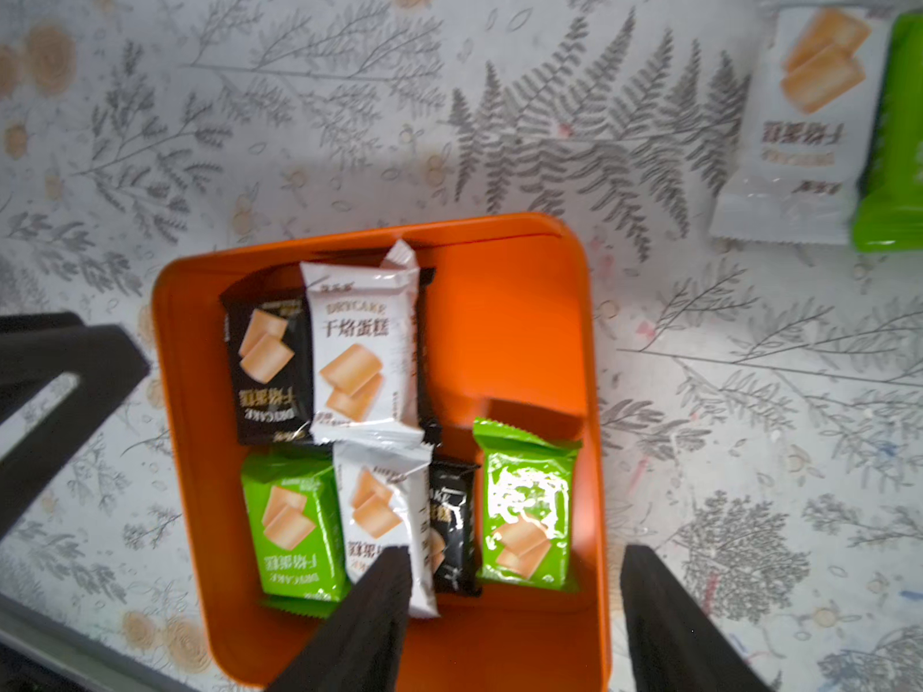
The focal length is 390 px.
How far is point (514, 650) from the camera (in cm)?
18.9
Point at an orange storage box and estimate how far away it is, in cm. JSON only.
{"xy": [507, 299], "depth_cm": 19.2}
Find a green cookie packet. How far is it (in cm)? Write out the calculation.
Position in the image: (288, 486)
Endpoints: (285, 456), (308, 614)
Apparent size = √((308 − 285)² + (614 − 456)²) = 160 px
Actual size ≈ 7.8 cm
Distance from the camera = focal length × actual size / apparent size = 390 × 7.8 / 160 = 19.0 cm
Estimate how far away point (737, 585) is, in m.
0.19
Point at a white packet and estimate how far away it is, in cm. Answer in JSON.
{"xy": [788, 198], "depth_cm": 15.7}
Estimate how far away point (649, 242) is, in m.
0.18
